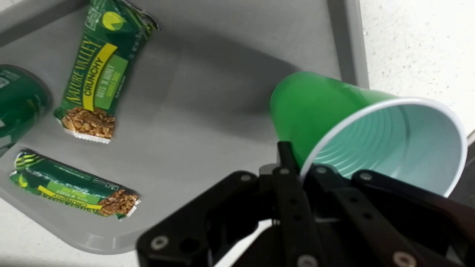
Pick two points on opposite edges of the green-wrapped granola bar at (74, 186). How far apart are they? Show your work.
Physical span: about 4.1 cm
Opposite edges: (68, 205), (81, 171)
Span in the image = sqrt((81 - 68)^2 + (205 - 171)^2) = 36 px
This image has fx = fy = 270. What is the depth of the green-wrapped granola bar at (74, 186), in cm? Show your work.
Depth = focal length * physical span / span in the image = 270 * 4.1 / 36 = 30.8 cm
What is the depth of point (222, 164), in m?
0.321
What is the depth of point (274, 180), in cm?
11.4
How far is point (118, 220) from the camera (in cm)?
36.7
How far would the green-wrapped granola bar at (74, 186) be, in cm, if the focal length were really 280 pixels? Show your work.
Depth = focal length * physical span / span in the image = 280 * 4.1 / 36 = 31.9 cm
